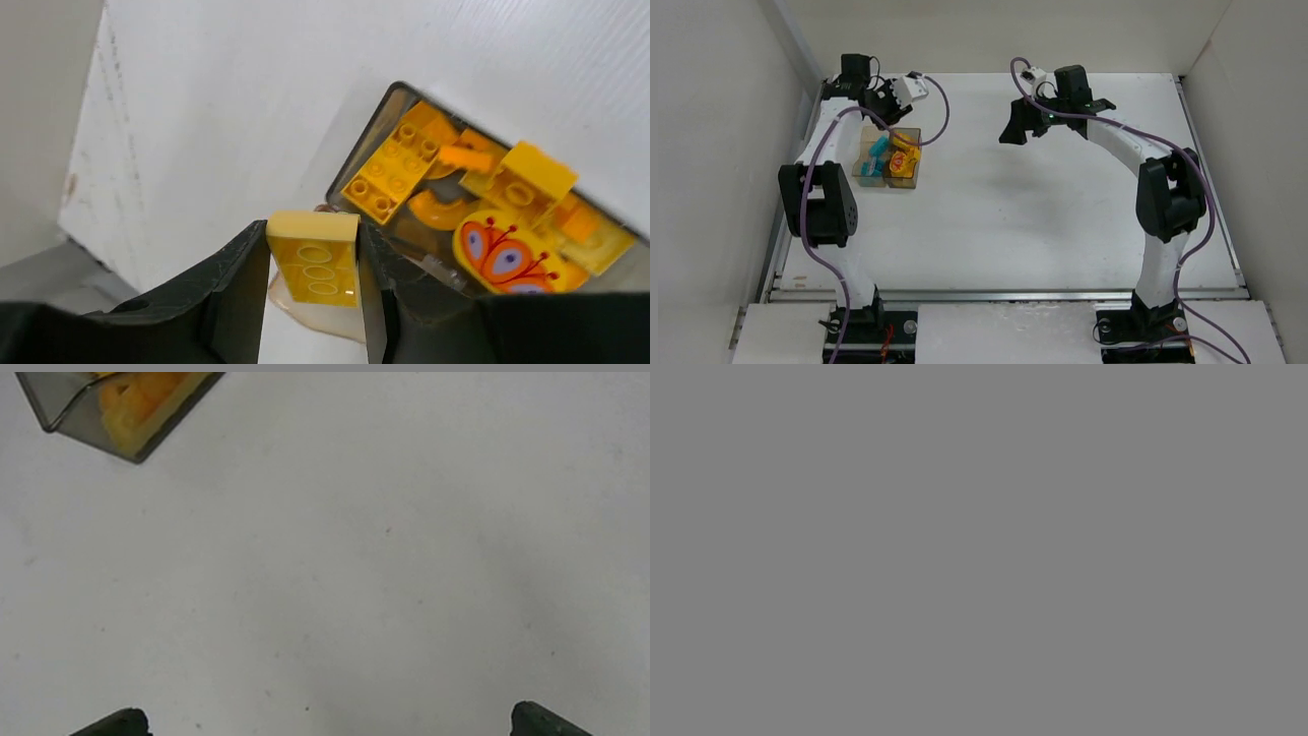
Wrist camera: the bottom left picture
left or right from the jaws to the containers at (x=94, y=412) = left
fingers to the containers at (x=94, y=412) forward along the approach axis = 22.9 cm
